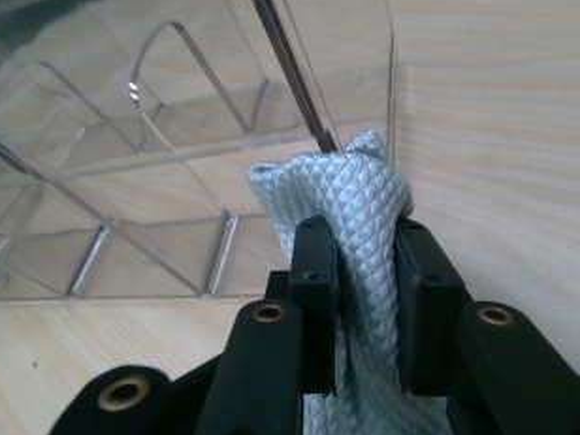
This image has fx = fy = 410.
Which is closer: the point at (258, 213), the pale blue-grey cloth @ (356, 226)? the pale blue-grey cloth @ (356, 226)
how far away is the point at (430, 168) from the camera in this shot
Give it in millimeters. 176 millimeters
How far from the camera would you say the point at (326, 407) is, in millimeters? 83 millimeters
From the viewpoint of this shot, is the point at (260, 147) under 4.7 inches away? no
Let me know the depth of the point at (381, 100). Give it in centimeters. 21.5 centimeters
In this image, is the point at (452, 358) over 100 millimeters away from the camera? no
